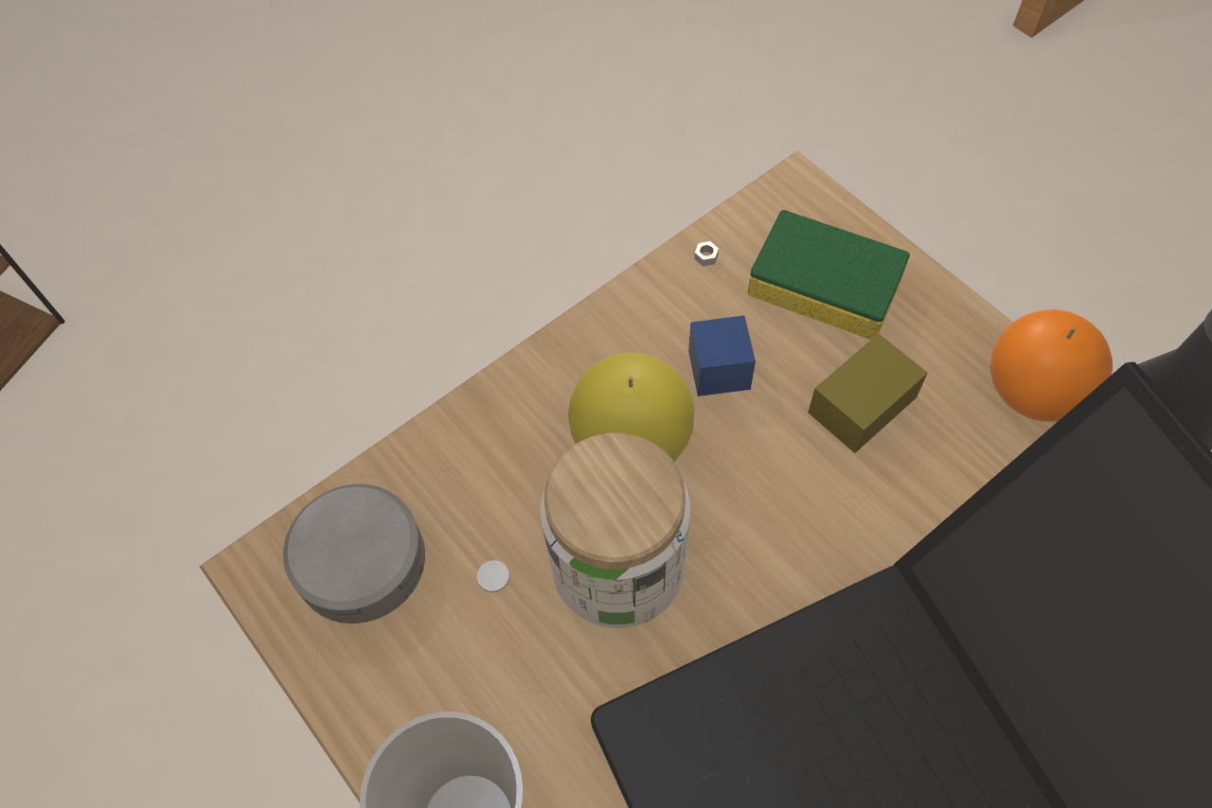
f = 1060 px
Q1. Compared with the surface at (302, 715), is the nut at (708, 249) farther from the camera? Write 1 for yes and 0 for no.
A1. 1

Q2. Say the depth of the sponge at (828, 273). Measure in metres. Digits only.
A2. 0.763

Q3. What is the distance between the camera and the coin at (492, 576), in metres? Digits only.
A3. 0.687

Q4. What distance separates the sponge at (828, 273) from the coin at (492, 576), in metres? Digits only.
A4. 0.319

Q5. Order the surface at (250, 31) and the block at (721, 356) by distance to the camera: which is closest?
A5. block at (721, 356)

